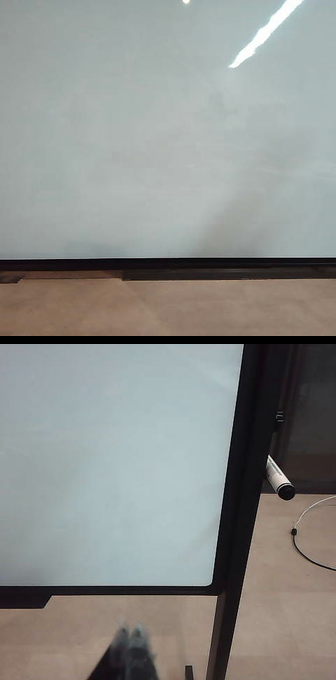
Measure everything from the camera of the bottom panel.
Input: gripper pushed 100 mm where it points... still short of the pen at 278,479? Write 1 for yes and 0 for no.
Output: 1
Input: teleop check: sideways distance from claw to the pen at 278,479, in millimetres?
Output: Right 127 mm.
